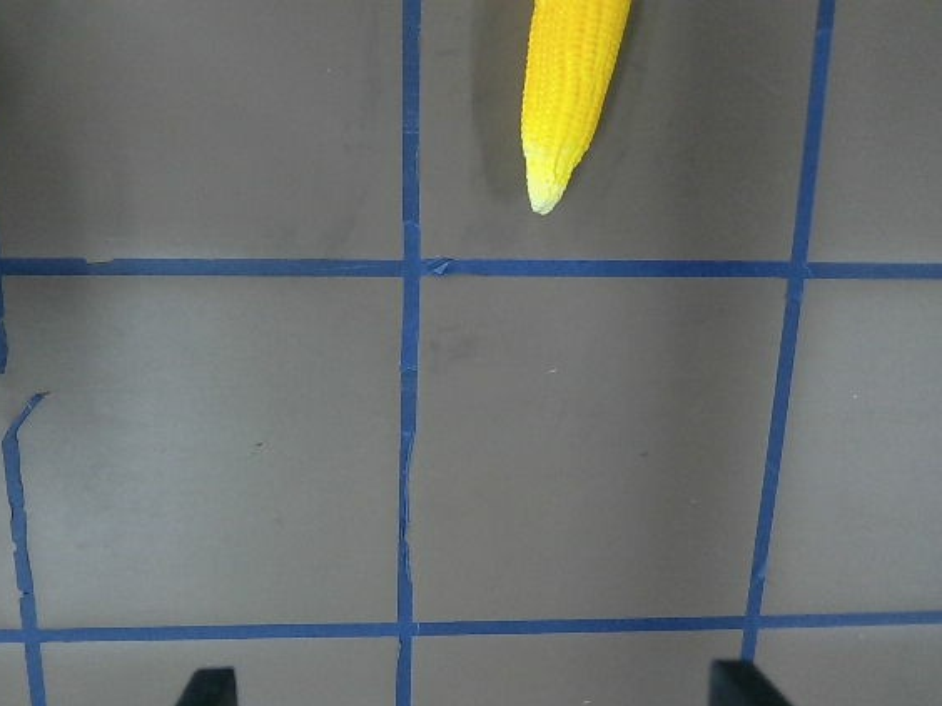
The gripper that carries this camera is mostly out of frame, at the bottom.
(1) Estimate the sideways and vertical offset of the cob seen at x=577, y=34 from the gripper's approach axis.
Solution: right 7.3 cm, up 21.9 cm
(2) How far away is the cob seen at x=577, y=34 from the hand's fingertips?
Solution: 35.3 cm
